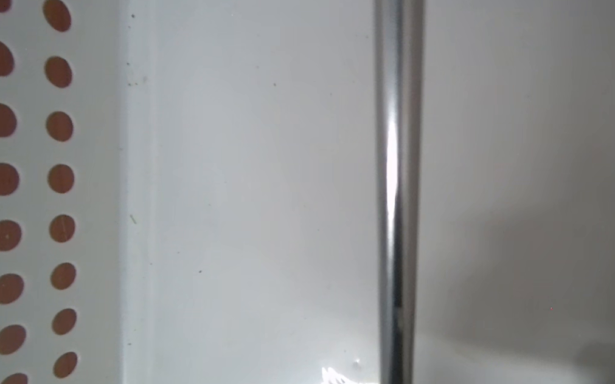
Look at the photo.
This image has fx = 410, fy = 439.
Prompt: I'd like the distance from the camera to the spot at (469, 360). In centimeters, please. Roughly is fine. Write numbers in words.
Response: Eleven centimetres

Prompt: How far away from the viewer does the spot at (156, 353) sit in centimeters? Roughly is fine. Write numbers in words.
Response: Sixteen centimetres

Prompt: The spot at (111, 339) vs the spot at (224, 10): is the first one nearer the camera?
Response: No

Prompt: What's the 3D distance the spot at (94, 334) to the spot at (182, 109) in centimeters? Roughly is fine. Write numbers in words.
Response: Eight centimetres

